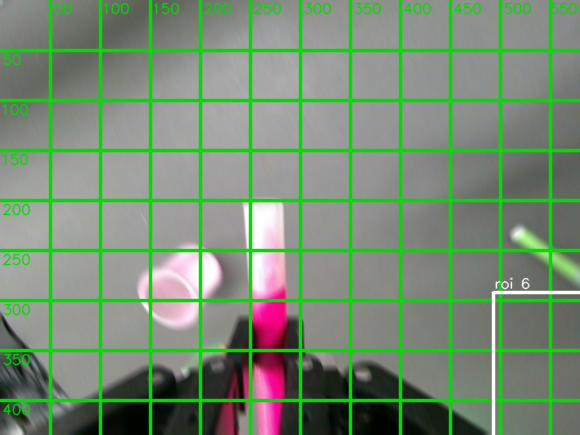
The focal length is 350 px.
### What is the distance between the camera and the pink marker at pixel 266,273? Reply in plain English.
The image puts the pink marker at pixel 266,273 at a depth of 14.1 centimeters.

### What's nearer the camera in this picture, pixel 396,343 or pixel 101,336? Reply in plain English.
Between pixel 396,343 and pixel 101,336, the one that comes first in depth is pixel 396,343.

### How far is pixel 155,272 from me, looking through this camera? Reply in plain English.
The camera is separated from pixel 155,272 by 50.0 centimeters.

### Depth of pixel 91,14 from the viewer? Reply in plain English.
The camera sees pixel 91,14 at a depth of 48.8 centimeters.

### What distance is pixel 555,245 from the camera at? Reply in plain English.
The camera is separated from pixel 555,245 by 46.7 centimeters.

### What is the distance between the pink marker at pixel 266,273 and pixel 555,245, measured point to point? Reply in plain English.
Measured in 3D, the distance from the pink marker at pixel 266,273 to pixel 555,245 is 48.8 centimeters.

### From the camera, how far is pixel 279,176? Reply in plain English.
The distance between the lens and pixel 279,176 is 51.2 centimeters.

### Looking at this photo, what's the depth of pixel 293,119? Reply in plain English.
Seen from the camera, pixel 293,119 lies at a depth of 48.1 centimeters.

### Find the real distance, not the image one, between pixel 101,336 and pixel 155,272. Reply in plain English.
Measured in 3D, the distance from pixel 101,336 to pixel 155,272 is 30.9 centimeters.

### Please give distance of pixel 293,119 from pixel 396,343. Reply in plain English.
A straight line from pixel 293,119 to pixel 396,343 would be 38.5 centimeters long.

